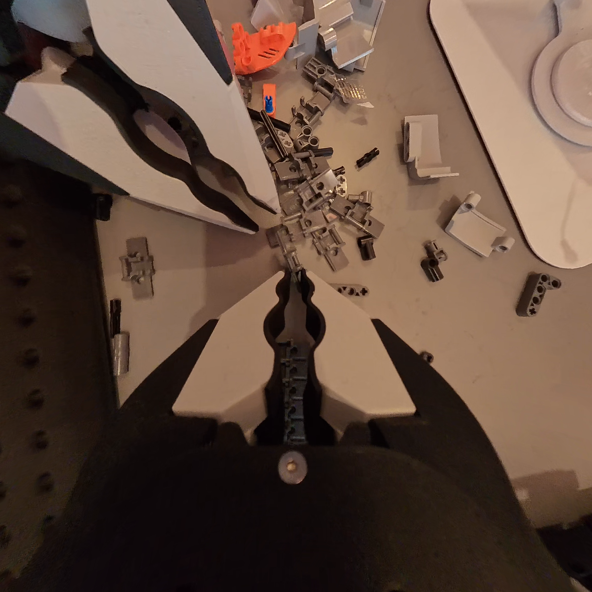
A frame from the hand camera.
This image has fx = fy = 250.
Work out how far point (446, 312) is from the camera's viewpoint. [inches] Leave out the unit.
6.6
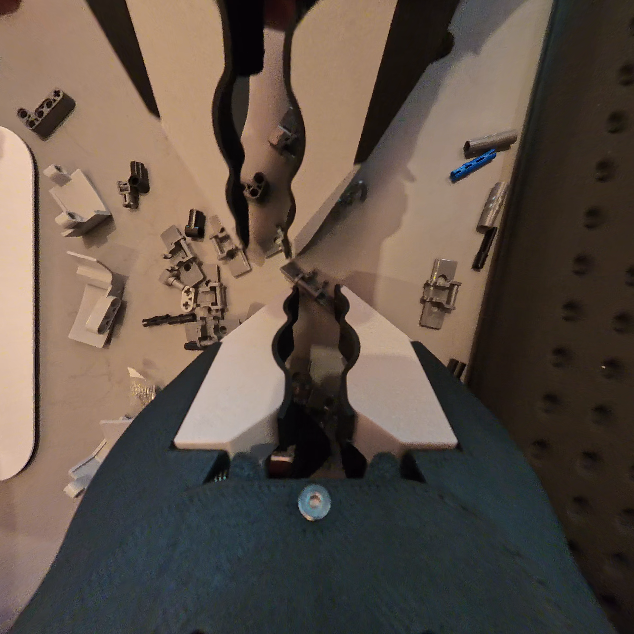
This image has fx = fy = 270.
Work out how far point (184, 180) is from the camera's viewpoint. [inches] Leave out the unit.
6.4
